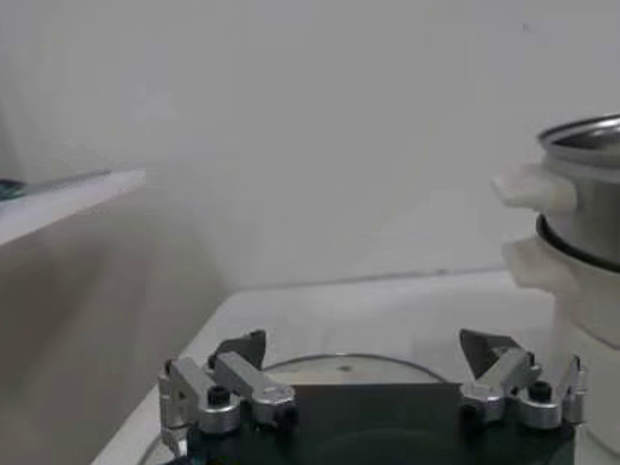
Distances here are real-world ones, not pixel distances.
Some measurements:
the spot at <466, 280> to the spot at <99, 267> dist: 57.1 cm
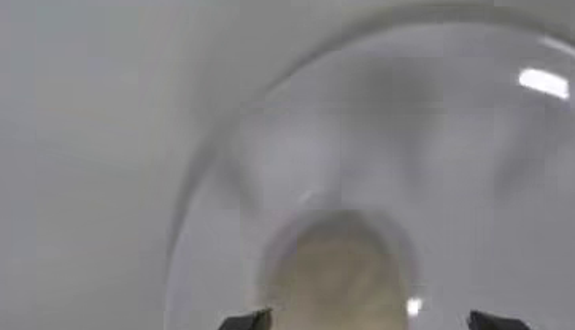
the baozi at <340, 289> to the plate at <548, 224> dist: 12.7 cm
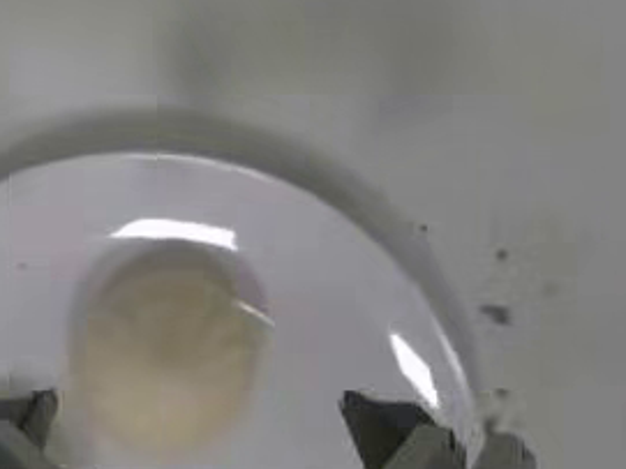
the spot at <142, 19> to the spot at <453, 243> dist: 18.5 cm
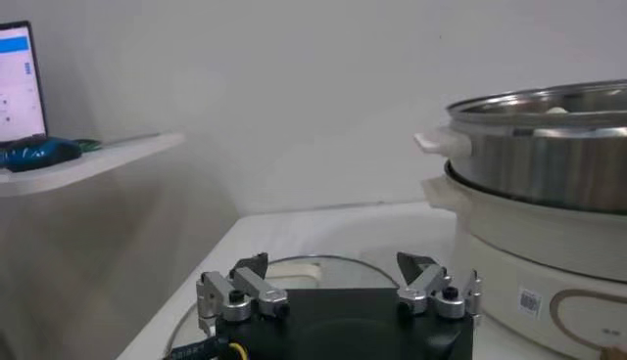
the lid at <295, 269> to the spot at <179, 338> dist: 16.7 cm
